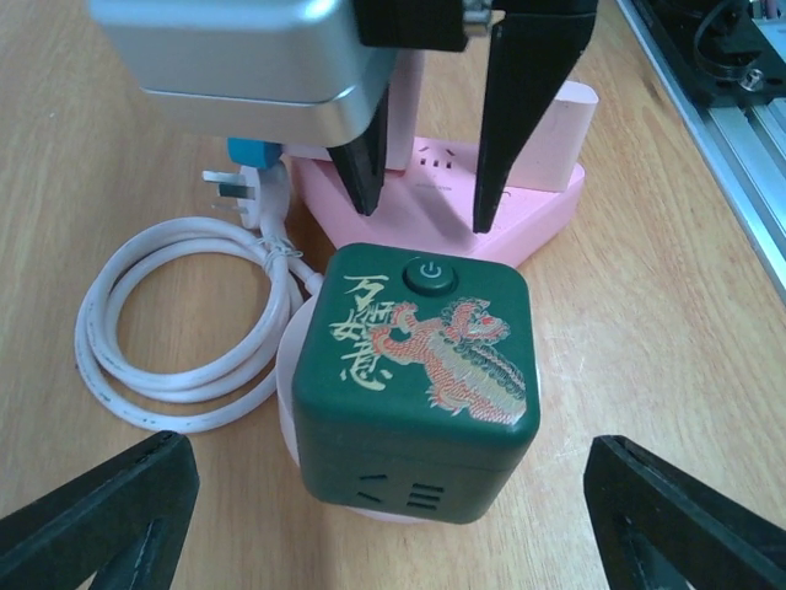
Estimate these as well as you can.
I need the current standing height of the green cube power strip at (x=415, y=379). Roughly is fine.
Its top is 4 inches up.
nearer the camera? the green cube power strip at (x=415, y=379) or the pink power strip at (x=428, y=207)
Going with the green cube power strip.
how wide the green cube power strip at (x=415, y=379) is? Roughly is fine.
Roughly 2 inches.
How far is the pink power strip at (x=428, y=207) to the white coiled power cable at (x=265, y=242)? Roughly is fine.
I'd say 3 inches.
